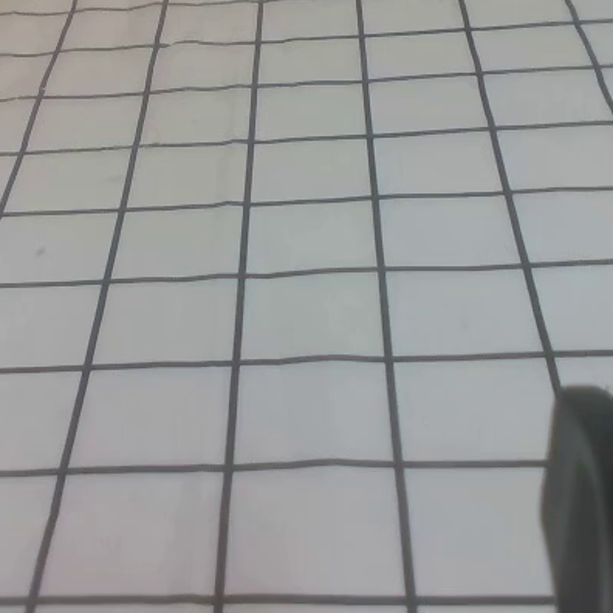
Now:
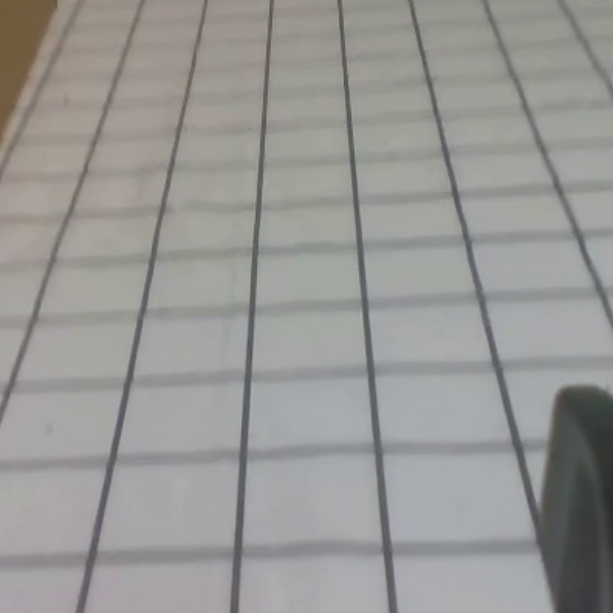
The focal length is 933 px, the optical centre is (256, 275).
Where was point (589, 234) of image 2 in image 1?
[606, 65]
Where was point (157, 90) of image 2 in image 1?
out of view
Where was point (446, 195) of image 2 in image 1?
[458, 30]
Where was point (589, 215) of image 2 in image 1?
[607, 50]
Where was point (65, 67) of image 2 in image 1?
out of view
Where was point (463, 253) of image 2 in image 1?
[474, 83]
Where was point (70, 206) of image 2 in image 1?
[58, 43]
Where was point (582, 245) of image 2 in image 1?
[600, 76]
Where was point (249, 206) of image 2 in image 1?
[249, 41]
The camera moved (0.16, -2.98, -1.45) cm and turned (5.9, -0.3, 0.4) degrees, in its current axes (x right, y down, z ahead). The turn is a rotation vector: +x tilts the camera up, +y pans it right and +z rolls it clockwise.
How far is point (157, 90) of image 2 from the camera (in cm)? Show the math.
Same point in image 1: out of view, so can't triangulate
Depth ≈ 57.7 cm
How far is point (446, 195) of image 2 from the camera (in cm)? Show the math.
Same point in image 1: (458, 30)
Lens distortion: small
Without the rotation = (458, 30) rotated by (-5.9, 0.3, -0.4) degrees = (457, 129)
Shift in y = 129 − 195 = -66 px
Pixels from centre = 129 − 275 = -146 px
Depth = (focal length × move down − pixels from centre × move ahead) / shift = (933 × (-2.98) − (-146) × (-1.45)) / (-66) = (-2780.34 − 211.7) / (-66) = -2992.04 / (-66) = 45.3 cm
